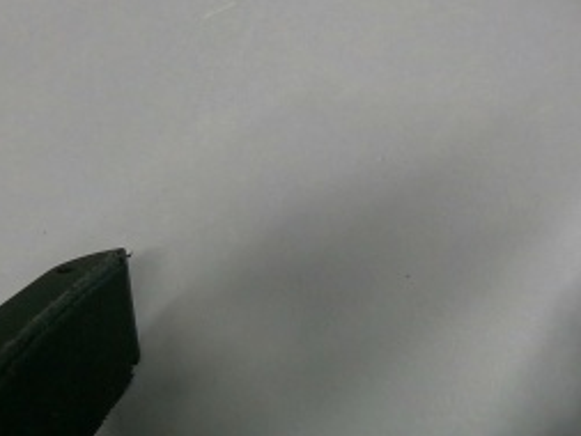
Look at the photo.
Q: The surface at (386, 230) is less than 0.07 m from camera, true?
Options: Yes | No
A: No
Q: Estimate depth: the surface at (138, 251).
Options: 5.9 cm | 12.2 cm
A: 12.2 cm
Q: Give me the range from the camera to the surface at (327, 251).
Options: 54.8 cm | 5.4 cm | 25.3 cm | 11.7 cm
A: 11.7 cm
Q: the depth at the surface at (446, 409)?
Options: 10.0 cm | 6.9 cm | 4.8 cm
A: 10.0 cm
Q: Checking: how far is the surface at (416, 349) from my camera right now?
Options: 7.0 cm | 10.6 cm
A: 10.6 cm
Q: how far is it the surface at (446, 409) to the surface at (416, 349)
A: 1.4 cm
